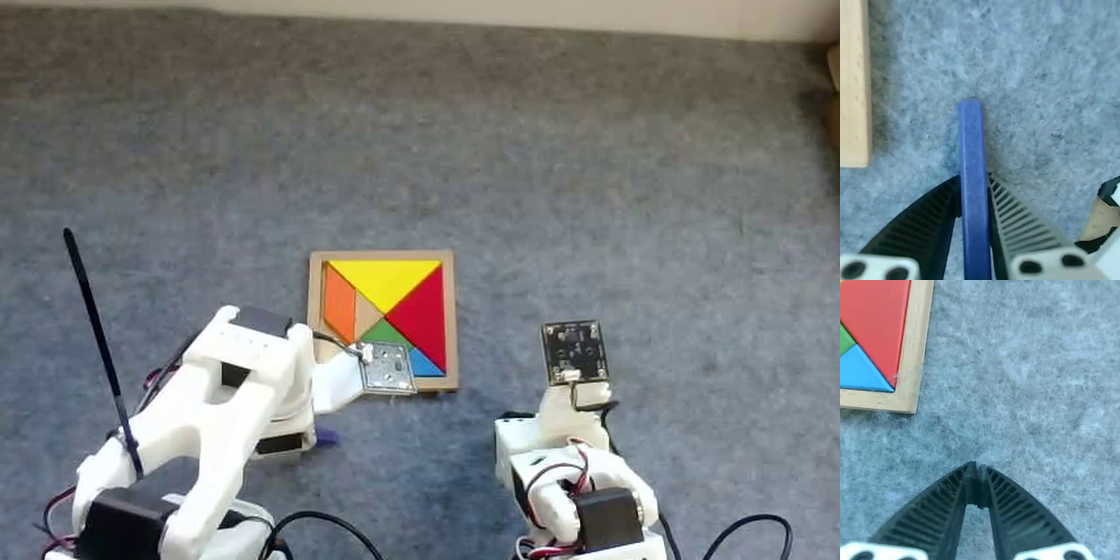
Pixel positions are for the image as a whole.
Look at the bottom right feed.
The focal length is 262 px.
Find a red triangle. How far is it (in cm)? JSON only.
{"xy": [871, 321], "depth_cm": 14.1}
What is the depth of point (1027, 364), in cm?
14.0
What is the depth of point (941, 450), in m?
0.14
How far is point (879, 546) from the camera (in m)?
0.07
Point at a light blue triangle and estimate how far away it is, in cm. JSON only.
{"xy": [854, 370], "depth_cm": 13.7}
